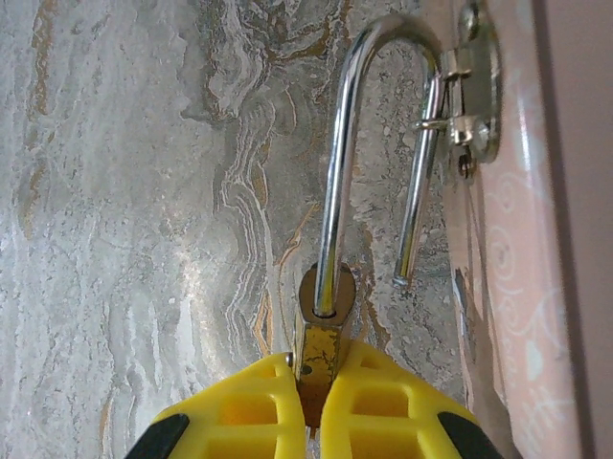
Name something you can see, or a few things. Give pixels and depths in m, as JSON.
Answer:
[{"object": "padlock", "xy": [318, 353], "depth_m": 0.075}, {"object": "metal hasp", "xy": [474, 86], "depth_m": 0.060}]

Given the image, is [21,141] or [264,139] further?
[21,141]

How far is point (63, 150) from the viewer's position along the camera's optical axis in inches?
6.19

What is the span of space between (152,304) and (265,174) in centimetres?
6.9

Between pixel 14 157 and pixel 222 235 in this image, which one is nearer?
pixel 222 235

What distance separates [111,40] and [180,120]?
0.156ft

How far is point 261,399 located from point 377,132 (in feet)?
0.310

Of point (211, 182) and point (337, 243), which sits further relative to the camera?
point (211, 182)

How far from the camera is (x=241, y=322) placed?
0.140m

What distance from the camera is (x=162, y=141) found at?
147mm

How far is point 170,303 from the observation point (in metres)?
0.147

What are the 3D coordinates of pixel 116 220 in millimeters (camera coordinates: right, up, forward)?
(-78, 4, 152)

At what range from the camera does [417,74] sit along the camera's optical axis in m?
0.127

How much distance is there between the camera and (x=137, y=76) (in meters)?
0.150

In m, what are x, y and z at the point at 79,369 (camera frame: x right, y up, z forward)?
(-0.096, -0.059, 0.155)

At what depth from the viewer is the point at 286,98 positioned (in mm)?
136

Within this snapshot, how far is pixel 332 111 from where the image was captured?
0.133 m

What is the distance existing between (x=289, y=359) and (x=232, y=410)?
1.9 centimetres
